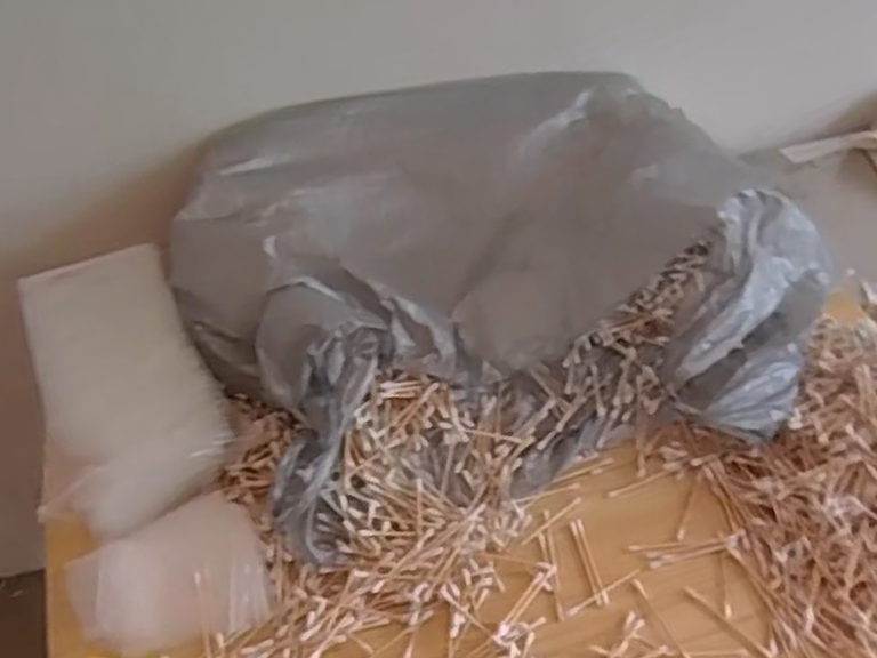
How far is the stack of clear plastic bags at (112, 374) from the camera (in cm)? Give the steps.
Edges: (126, 247), (126, 534)
Actual size ≈ 24.0 cm
Apparent size = 534 - 247 = 287 px
Focal length ≈ 840 px
Depth = focal length × actual size / apparent size = 840 × 24.0 / 287 = 70.2 cm
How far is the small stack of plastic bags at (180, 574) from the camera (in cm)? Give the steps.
Edges: (82, 633), (261, 543)
Actual size ≈ 14.6 cm
Apparent size = √((261 - 82)² + (633 - 543)²) = 200 px
Depth = focal length × actual size / apparent size = 840 × 14.6 / 200 = 61.3 cm
